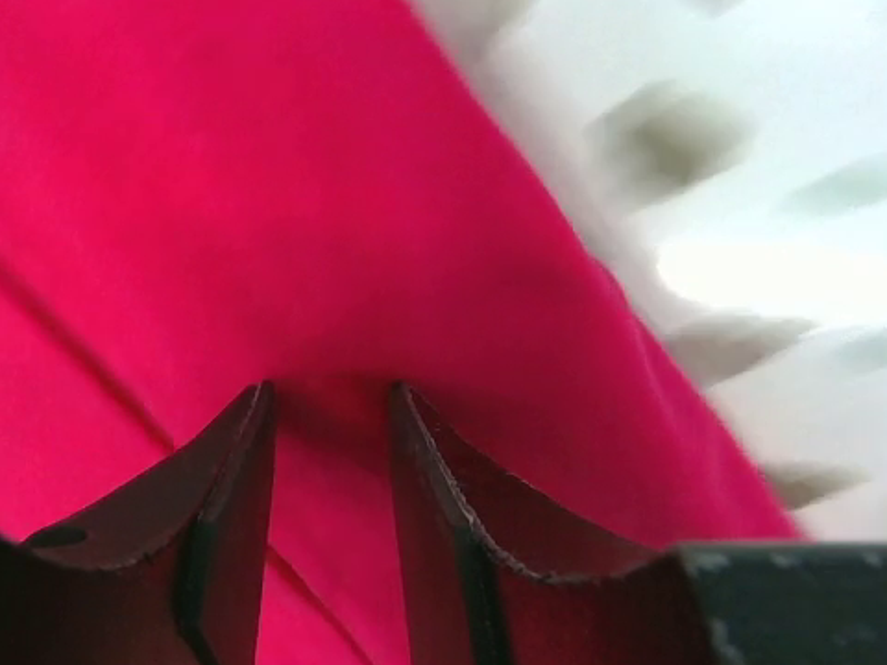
Question: How far away is the red cloth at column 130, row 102 from the hand's fingertips?
(A) 0.076 m (B) 0.043 m (C) 0.025 m (D) 0.133 m
Answer: (A) 0.076 m

